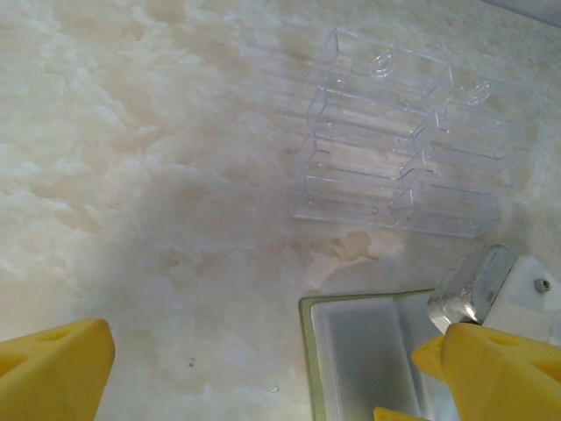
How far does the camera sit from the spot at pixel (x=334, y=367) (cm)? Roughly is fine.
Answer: 24cm
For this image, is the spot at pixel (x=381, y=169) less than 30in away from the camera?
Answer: yes
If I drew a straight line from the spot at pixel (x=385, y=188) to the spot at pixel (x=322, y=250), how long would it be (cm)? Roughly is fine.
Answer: 10cm
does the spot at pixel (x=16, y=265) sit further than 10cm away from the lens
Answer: yes
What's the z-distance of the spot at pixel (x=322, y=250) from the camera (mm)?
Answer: 278mm
